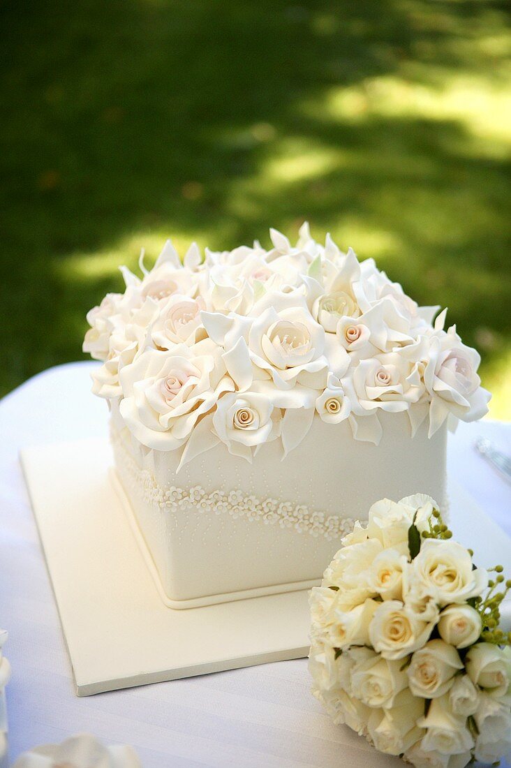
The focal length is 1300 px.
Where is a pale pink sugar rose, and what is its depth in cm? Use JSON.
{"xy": [453, 380], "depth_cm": 106.5}
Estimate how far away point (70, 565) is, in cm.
112.9
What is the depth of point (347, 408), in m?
1.03
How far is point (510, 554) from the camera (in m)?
1.15
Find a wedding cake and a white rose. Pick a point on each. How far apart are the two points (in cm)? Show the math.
Wedding cake: at (271, 408), depth ≈ 102.2 cm
White rose: at (172, 392), depth ≈ 103.1 cm
Gap in the image plane ≈ 8.0 cm
Depth gap = 103.1 - 102.2 = 0.9 cm
Distance = √(gap in the image plane² + depth gap²) = √(8.0² + 0.9²) = 8.1 cm
